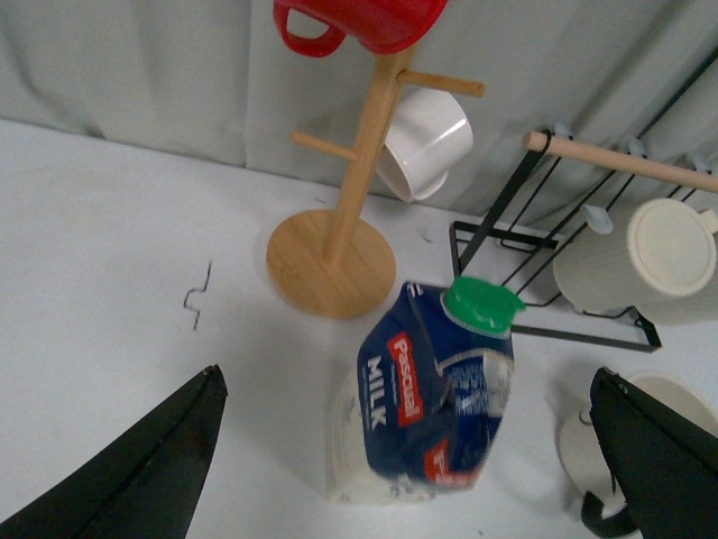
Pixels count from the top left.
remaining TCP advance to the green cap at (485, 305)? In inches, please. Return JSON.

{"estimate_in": 3.1}

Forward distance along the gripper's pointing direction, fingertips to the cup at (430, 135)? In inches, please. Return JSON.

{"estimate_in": 10.3}

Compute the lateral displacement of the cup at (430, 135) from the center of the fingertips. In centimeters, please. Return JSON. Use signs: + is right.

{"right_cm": 4.4}

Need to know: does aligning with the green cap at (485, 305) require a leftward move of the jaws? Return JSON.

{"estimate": false}

